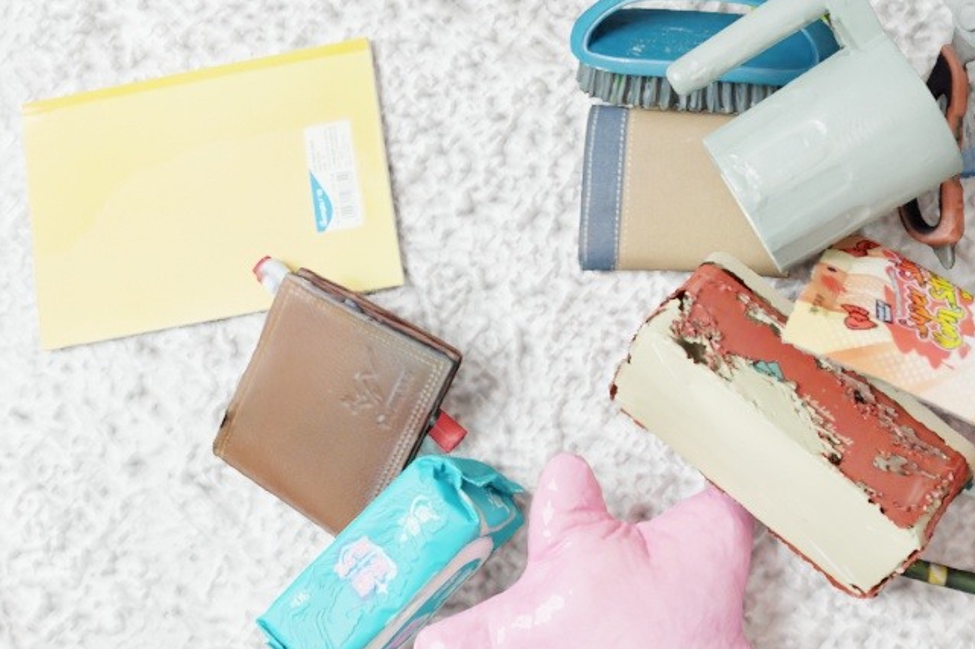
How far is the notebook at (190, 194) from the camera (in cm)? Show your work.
Opposite edges: (30, 228), (388, 160)
True size ~ 20.3 cm
Size in pixels = sqrt((388 - 30)**2 + (228 - 160)**2) = 364 px
Focal length ~ 1400 px
Distance from the camera = focal length * true size / size in pixels = 1400 * 20.3 / 364 = 78.1 cm
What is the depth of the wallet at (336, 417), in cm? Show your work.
Opposite edges: (382, 308), (277, 498)
True size ~ 11.3 cm
Size in pixels = sqrt((382 - 277)**2 + (498 - 308)**2) = 217 px
Distance from the camera = focal length * true size / size in pixels = 1400 * 11.3 / 217 = 72.9 cm
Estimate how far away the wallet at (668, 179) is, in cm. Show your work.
Opposite edges: (578, 262), (774, 262)
True size ~ 10.4 cm
Size in pixels = 774 - 578 = 196 px
Distance from the camera = focal length * true size / size in pixels = 1400 * 10.4 / 196 = 74.3 cm
